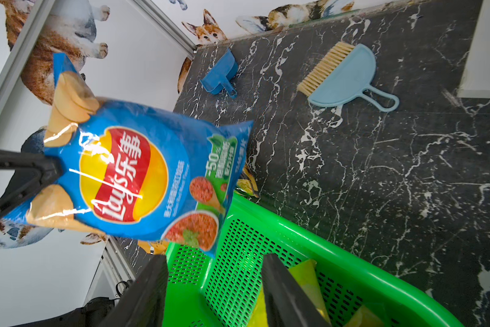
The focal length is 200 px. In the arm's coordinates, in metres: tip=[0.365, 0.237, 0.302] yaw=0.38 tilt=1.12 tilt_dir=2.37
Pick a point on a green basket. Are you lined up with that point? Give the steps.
Green basket: at (212, 287)
Spot straight below the gripper: (340, 267)
Error right in the image ~ -0.243 m
Error up in the image ~ -0.034 m
Image right, in the arm's axes = (cos(yaw), sin(yaw)) = (cos(0.38), sin(0.38)) = (0.929, 0.371)
Image up, in the arm's axes = (-sin(yaw), cos(yaw)) = (-0.371, 0.929)
Move = error right * image right + error up * image up = -0.243 * (0.929, 0.371) + (-0.034) * (-0.371, 0.929) = (-0.213, -0.122) m
New position = tip + move = (0.365, 0.237) + (-0.213, -0.122) = (0.152, 0.115) m
Length of the move = sqrt((-0.213)**2 + (-0.122)**2) = 0.245 m
Lined up (within 0.02 m)? 0.245 >= 0.02, so no
